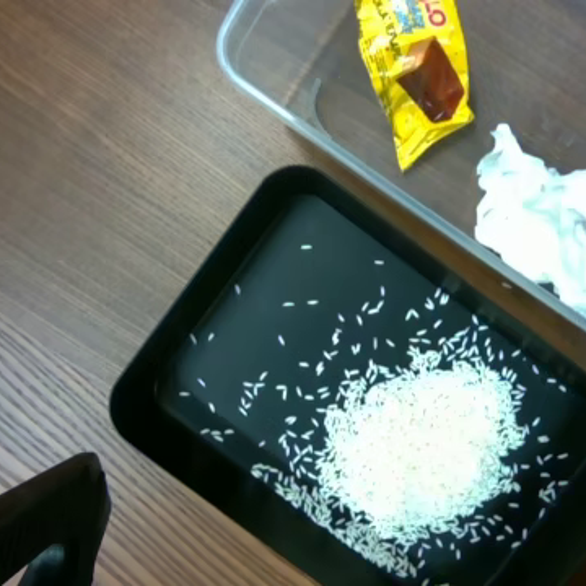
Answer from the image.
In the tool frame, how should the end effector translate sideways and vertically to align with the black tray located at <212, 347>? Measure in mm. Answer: 98 millimeters left / 105 millimeters down
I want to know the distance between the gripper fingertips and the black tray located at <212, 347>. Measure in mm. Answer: roughly 258 millimeters
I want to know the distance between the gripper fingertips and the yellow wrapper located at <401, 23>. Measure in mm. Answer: roughly 248 millimeters
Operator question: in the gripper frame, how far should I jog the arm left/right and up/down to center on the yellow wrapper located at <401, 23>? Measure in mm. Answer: 17 millimeters right / 78 millimeters up
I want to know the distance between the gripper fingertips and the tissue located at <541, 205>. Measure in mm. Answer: roughly 239 millimeters
